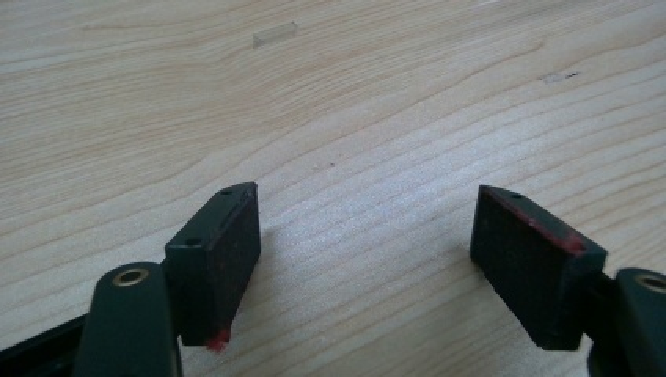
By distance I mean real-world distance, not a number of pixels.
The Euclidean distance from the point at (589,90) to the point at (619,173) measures 4.2 centimeters.
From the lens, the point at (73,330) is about 6.1 centimeters away.
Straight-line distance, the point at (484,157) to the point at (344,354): 8.4 centimeters.
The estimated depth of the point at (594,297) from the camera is 6.3 centimeters.
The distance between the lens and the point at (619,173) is 12.3 centimeters.
